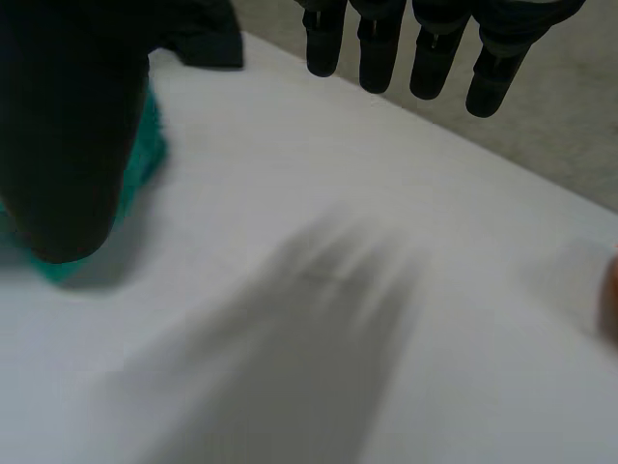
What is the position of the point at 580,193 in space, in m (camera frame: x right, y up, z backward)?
(0.428, 0.054, -0.586)

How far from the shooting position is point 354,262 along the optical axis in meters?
0.267

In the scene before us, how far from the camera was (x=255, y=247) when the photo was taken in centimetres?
24.9

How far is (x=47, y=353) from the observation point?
0.161 m

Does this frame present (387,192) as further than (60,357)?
Yes

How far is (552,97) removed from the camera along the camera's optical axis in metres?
0.557

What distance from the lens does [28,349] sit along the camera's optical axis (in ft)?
0.527

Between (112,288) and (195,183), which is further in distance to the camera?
(195,183)

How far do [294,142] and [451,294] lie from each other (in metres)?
0.217

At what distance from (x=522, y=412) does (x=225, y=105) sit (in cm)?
37.6

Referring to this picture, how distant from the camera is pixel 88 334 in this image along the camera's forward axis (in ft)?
0.564

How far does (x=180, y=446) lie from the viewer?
14.7 centimetres

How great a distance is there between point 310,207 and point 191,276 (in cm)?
12.1

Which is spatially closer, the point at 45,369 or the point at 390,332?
the point at 45,369

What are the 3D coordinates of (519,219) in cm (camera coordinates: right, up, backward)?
(23.3, 1.0, -41.2)

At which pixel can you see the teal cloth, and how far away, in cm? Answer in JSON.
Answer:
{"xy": [148, 156], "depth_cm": 27.1}

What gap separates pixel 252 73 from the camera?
53.7 cm

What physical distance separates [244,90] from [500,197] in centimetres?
33.8
